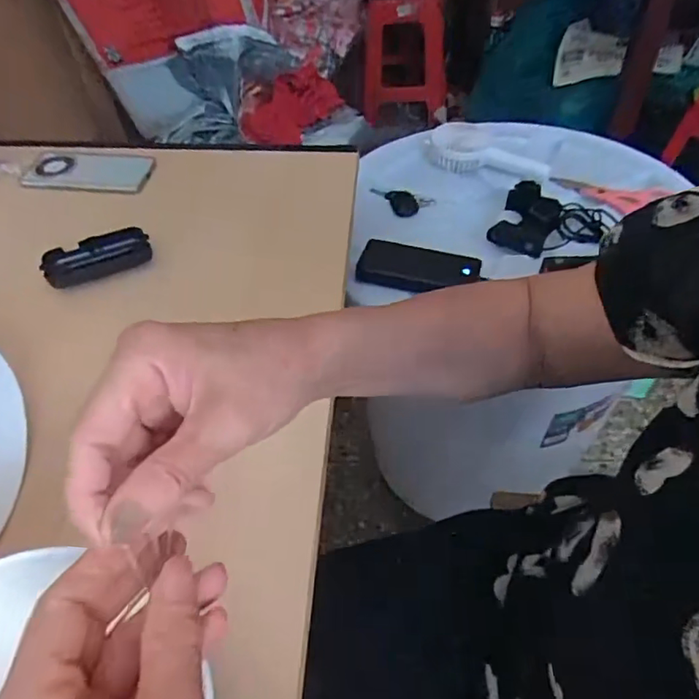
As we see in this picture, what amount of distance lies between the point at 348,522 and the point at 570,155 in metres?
0.826

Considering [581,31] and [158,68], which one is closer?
[158,68]

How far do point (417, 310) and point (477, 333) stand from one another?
0.043 m

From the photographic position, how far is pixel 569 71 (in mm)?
1881

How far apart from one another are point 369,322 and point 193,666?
0.178 meters

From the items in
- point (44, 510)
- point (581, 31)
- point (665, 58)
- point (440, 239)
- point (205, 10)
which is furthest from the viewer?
point (581, 31)

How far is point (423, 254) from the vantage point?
73.7cm

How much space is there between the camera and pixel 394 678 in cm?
44.1

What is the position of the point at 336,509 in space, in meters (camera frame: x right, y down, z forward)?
(-0.028, 0.342, 1.170)

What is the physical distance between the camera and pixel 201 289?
82.2cm

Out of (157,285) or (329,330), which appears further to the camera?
(157,285)

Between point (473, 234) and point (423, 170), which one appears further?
point (423, 170)

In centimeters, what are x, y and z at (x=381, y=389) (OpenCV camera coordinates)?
(2.0, 2.5, 34.0)

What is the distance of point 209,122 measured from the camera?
49.19 inches

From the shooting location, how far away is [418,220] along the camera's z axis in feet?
2.772

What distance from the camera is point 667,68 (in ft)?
5.924

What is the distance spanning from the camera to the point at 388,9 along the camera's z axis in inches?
84.47

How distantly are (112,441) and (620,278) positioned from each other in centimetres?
29.6

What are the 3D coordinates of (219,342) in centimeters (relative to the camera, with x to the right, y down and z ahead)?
(-5.7, -0.3, 23.7)

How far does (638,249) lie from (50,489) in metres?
0.638

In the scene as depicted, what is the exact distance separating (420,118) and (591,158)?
1699mm

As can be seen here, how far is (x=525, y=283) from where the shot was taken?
0.394 metres

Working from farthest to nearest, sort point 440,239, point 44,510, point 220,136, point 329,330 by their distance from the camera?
point 220,136 > point 440,239 > point 44,510 > point 329,330
